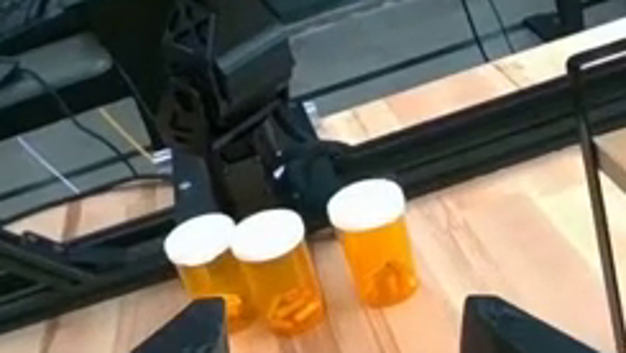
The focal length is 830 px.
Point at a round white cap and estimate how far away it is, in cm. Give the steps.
Pixel: (272, 228)
Endpoints: (234, 252), (300, 219)
Size in pixels = sqrt((300 - 234)^2 + (252 - 219)^2) = 74 px
Real size: about 4.5 cm
Depth = focal length * real size / size in pixels = 830 * 4.5 / 74 = 50.5 cm
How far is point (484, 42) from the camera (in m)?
2.92
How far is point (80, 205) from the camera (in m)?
0.74
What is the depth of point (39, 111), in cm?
90.5
